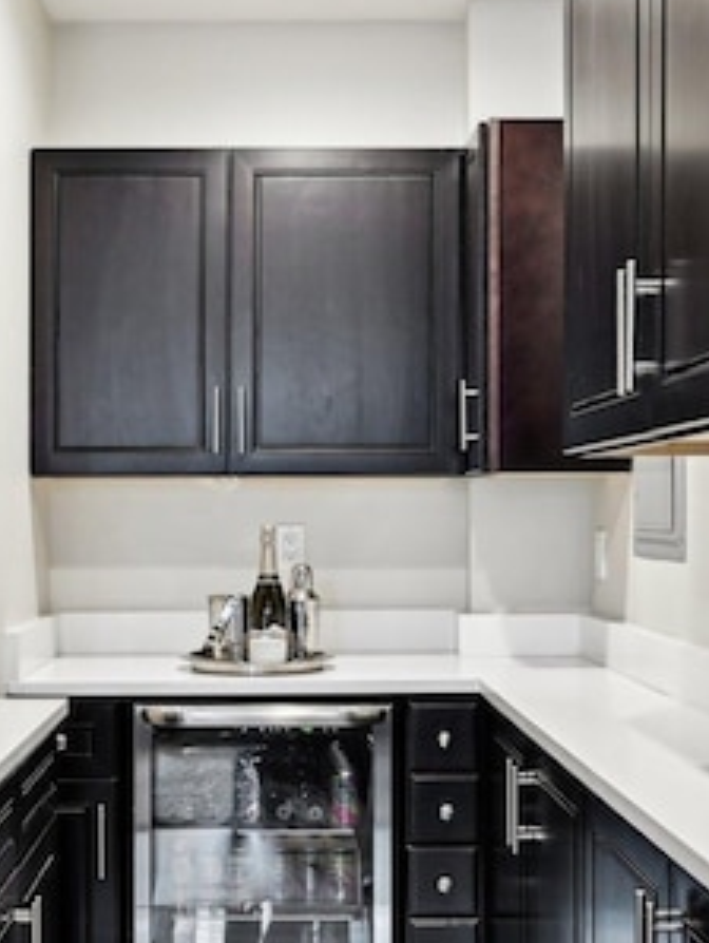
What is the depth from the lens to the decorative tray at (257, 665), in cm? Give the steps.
Edges: (184, 663), (331, 666)
True size across the line of sight ≈ 35.2 cm
Size in pixels = √((331 - 184)² + (666 - 663)²) = 147 px
Focal length ≈ 1500 px
Distance = focal length · true size / size in pixels = 1500 · 35.2 / 147 = 359.2 cm
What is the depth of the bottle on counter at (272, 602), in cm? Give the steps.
Edges: (264, 524), (273, 662)
True size across the line of sight ≈ 34.4 cm
Size in pixels = √((273 - 264)² + (662 - 524)²) = 138 px
Distance = focal length · true size / size in pixels = 1500 · 34.4 / 138 = 373.9 cm
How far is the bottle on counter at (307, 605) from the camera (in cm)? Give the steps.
Edges: (301, 562), (306, 660)
True size across the line of sight ≈ 25.2 cm
Size in pixels = √((306 - 301)² + (660 - 562)²) = 98 px
Distance = focal length · true size / size in pixels = 1500 · 25.2 / 98 = 385.7 cm
